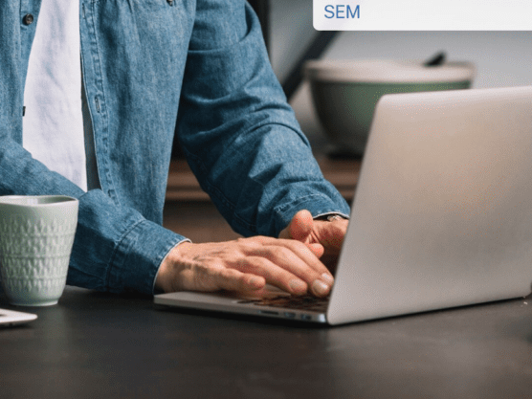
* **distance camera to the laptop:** 1.56 m.
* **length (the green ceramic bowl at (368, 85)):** 0.28 m.
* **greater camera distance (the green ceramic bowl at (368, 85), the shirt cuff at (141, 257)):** The green ceramic bowl.
